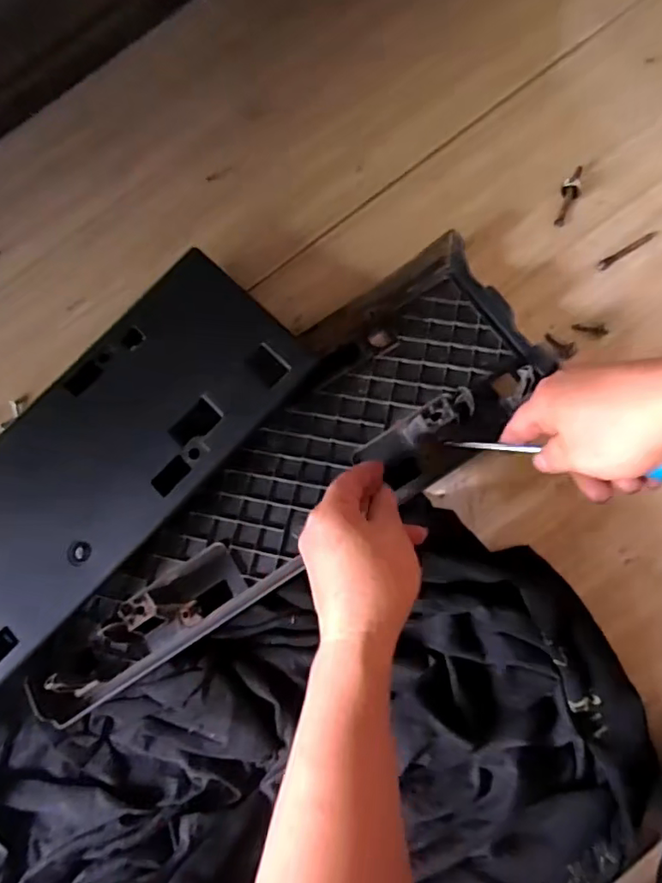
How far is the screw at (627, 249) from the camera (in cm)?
50.5
